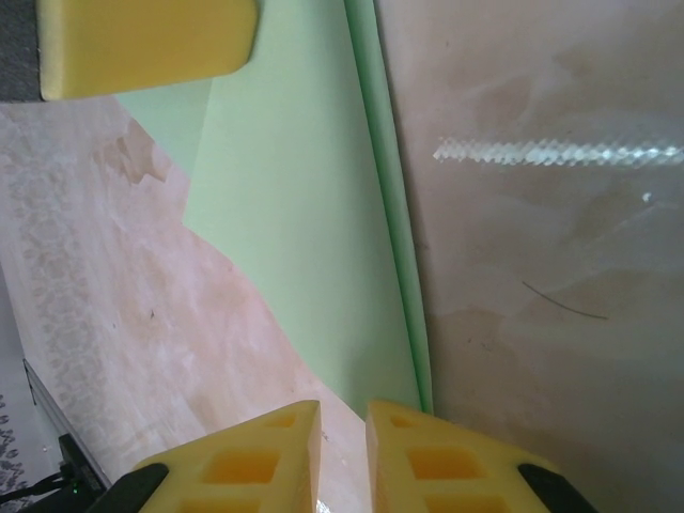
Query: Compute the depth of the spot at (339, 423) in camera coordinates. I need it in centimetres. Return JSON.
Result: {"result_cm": 11.8}
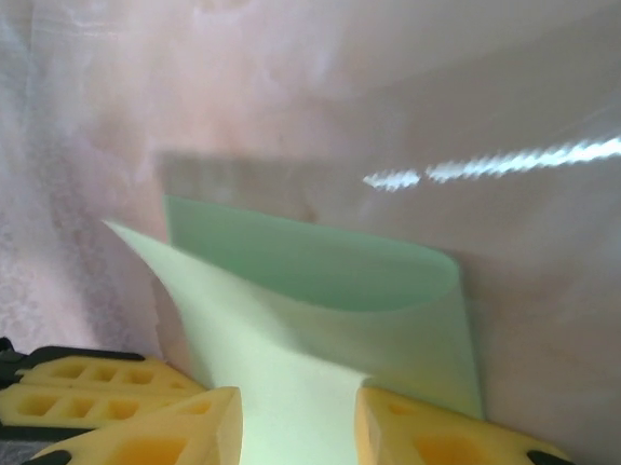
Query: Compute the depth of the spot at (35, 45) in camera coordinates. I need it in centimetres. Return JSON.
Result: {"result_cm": 15.3}
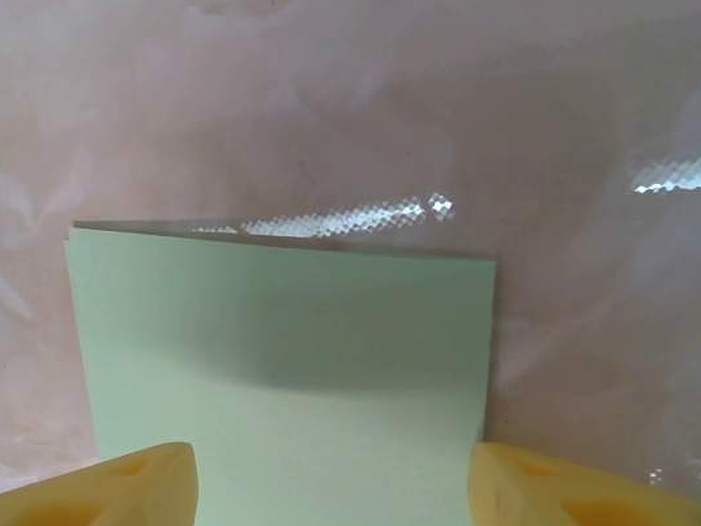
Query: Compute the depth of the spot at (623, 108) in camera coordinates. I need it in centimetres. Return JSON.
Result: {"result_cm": 7.8}
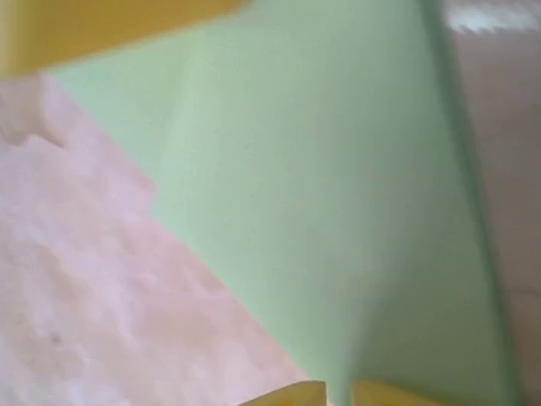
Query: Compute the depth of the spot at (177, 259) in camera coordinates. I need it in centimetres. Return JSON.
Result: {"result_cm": 13.2}
